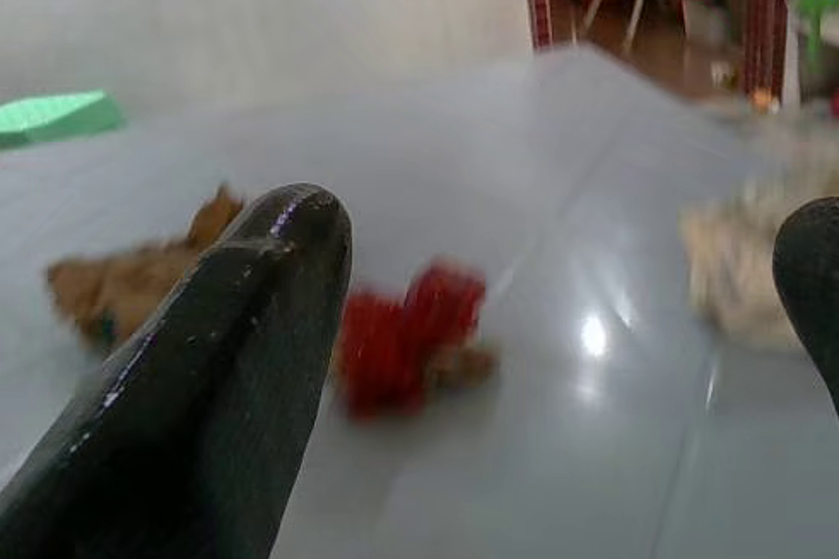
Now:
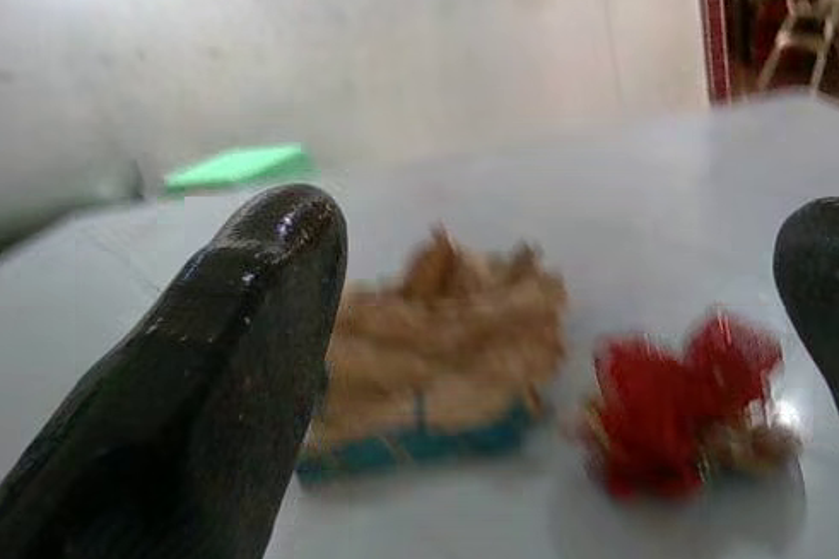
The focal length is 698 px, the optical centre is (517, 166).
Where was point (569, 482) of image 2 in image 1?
[324, 407]
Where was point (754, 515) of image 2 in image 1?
[462, 416]
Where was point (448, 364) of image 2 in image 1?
hidden
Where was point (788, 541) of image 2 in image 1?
[482, 431]
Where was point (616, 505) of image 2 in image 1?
[357, 424]
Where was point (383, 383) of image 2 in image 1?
hidden
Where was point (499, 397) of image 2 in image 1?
hidden
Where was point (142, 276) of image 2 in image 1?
out of view
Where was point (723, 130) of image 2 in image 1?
[518, 81]
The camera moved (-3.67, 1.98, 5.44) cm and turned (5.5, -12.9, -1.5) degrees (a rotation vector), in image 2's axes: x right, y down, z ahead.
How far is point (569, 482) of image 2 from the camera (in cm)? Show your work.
Match in image 1: (324, 407)
Lens distortion: small
Corrected for the turn = (324, 407) rotated by (-5.5, 12.9, 1.5) degrees = (475, 471)
Disparity in x = 475 − 569 = -94 px
Pixels from centre = 475 − 517 = -42 px
Depth = (focal length × move right − pixels from centre × move ahead) / disparity = (698 × (-3.67) − (-42) × 5.44) / (-94) = (-2561.66 − (-228.48)) / (-94) = -2333.18 / (-94) = 24.8 cm
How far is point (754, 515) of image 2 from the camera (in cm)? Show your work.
Match in image 1: (462, 416)
Lens distortion: small
Corrected for the turn = (462, 416) rotated by (-5.5, 12.9, 1.5) degrees = (613, 497)
Disparity in x = 613 − 754 = -141 px
Pixels from centre = 613 − 517 = 96 px
Depth = (focal length × move right − pixels from centre × move ahead) / disparity = (698 × (-3.67) − 96 × 5.44) / (-141) = (-2561.66 − 522.24) / (-141) = -3083.9 / (-141) = 21.9 cm
